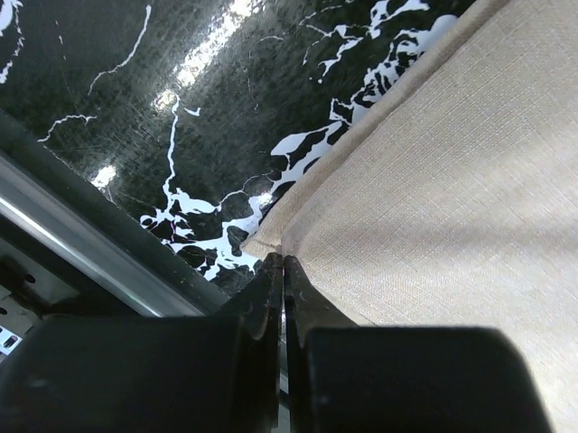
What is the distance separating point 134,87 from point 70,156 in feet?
0.155

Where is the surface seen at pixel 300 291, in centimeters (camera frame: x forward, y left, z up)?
(10.6, -0.3, -2.2)

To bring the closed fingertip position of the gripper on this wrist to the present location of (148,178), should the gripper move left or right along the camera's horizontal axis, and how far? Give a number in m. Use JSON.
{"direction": "left", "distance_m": 0.062}

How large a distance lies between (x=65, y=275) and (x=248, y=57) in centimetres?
15.1

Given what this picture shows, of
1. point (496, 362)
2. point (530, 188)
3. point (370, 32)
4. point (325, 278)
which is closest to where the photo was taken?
point (496, 362)

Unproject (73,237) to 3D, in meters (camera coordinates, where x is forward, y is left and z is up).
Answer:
(0.185, 0.115, -0.010)

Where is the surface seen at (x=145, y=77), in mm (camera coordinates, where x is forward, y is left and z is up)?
(135, 56, 55)

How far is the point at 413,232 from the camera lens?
0.153 meters

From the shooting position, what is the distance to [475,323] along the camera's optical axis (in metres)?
0.175

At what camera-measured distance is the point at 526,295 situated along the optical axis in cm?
16.5

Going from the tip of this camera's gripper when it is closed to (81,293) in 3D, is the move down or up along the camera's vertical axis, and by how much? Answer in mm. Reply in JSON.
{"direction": "down", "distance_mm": 21}

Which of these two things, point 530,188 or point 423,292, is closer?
point 530,188

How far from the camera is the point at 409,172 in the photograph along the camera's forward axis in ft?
0.461

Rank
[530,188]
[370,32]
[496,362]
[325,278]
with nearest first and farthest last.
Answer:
[496,362] < [370,32] < [530,188] < [325,278]

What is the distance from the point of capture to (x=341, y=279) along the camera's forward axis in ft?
0.549

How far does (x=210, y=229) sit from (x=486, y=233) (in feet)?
0.405

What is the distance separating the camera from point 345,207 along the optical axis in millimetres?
150

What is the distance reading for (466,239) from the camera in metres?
0.153

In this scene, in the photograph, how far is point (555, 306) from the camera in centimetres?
16.6

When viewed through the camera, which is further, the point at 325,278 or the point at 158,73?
the point at 325,278

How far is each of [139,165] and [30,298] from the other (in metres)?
0.115

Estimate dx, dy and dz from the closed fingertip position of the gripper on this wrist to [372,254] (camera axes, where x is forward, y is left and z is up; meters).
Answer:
(0.010, -0.039, 0.003)

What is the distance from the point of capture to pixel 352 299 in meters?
0.174

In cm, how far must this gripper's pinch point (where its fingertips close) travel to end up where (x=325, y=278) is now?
2.8

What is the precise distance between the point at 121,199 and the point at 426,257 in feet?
0.470

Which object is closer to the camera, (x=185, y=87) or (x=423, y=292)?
(x=185, y=87)
